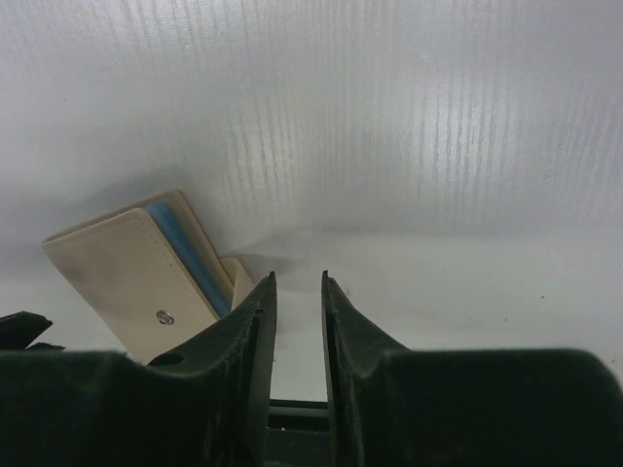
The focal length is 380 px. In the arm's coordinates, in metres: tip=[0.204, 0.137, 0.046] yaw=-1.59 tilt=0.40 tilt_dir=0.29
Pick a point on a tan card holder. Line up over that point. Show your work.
Tan card holder: pixel (115, 258)
Going straight down, the gripper lands at: (310, 242)
Error right in the picture ≈ -0.085 m
Error up in the picture ≈ -0.001 m
Picture right, in the arm's axes = (cos(yaw), sin(yaw)) = (cos(-1.59), sin(-1.59)) = (-0.019, -1.000)
Picture up, in the arm's axes = (-sin(yaw), cos(yaw)) = (1.000, -0.019)
Move = error right × picture right + error up × picture up = -0.085 × (-0.019, -1.000) + (-0.001) × (1.000, -0.019) = (0.001, 0.085) m
Goal = tip + move = (0.204, 0.137) + (0.001, 0.085) = (0.205, 0.222) m
Distance to move = √(0.001² + 0.085²) = 0.085 m
Lined up before the move (within 0.02 m)? 0.085 ≥ 0.02, so no
